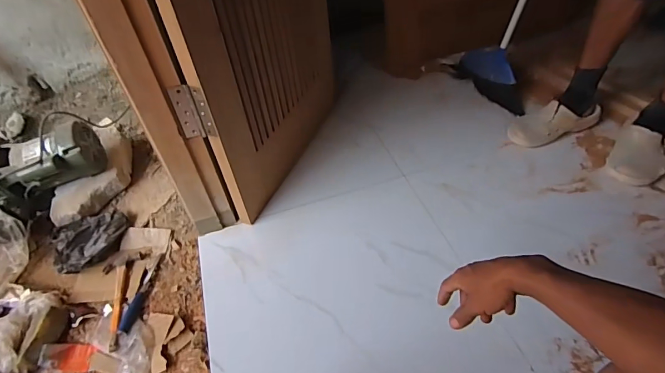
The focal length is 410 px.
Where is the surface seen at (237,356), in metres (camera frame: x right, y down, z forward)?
(-0.195, 0.348, 0.827)

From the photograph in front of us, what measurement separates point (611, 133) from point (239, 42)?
43.55 inches

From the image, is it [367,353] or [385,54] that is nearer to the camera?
[367,353]

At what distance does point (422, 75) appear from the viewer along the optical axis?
1546 millimetres

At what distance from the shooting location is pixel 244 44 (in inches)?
34.78

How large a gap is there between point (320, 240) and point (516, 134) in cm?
67.5

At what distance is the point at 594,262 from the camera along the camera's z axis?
918 mm

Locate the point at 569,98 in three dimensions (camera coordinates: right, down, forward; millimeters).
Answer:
(659, -246, 1142)

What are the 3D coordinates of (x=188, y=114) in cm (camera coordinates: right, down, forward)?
(-29.9, -15.0, 83.8)

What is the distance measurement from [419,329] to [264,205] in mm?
522

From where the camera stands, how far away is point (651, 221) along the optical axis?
977mm

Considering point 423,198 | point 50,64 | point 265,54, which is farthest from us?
point 50,64

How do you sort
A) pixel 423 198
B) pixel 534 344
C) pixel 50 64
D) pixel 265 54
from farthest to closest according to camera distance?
pixel 50 64 > pixel 423 198 > pixel 265 54 > pixel 534 344

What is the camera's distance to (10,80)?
1428mm

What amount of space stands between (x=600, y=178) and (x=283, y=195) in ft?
2.752

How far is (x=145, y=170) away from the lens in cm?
128.3

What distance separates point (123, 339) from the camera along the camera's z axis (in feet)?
2.921

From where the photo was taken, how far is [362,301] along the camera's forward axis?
34.80 inches

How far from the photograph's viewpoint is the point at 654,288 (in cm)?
86.3

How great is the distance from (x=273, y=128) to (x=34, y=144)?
2.134ft

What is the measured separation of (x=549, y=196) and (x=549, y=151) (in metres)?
0.181

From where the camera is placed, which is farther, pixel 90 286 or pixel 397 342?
pixel 90 286

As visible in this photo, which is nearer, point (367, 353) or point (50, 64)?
point (367, 353)
